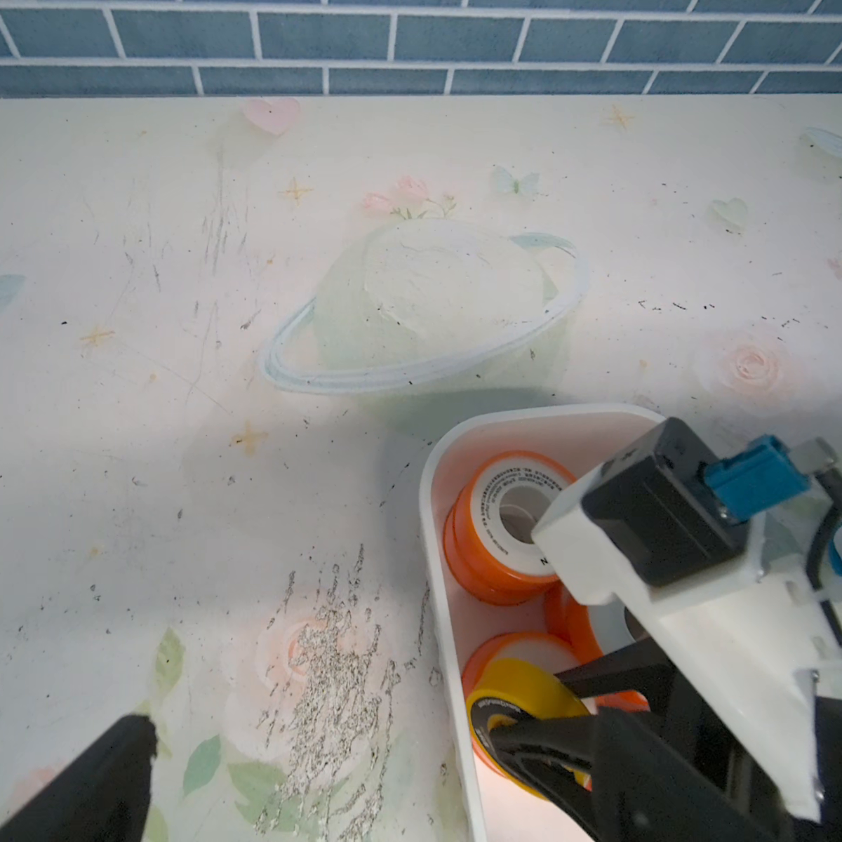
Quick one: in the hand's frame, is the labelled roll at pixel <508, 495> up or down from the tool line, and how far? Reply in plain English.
For the arm to point straight at the labelled roll at pixel <508, 495>, its up/down shift in the gripper's frame is 2.2 inches down.
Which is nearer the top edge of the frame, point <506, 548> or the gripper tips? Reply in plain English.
Point <506, 548> is nearer the top of the frame than the gripper tips.
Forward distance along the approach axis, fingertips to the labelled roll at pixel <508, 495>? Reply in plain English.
Depth-wise, along the approach, the labelled roll at pixel <508, 495> lies in front of the fingers by 6.4 inches.
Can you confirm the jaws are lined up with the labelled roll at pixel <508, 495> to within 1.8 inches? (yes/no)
No
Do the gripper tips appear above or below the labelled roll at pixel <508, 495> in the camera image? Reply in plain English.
In the camera image, the gripper tips are below the labelled roll at pixel <508, 495>.
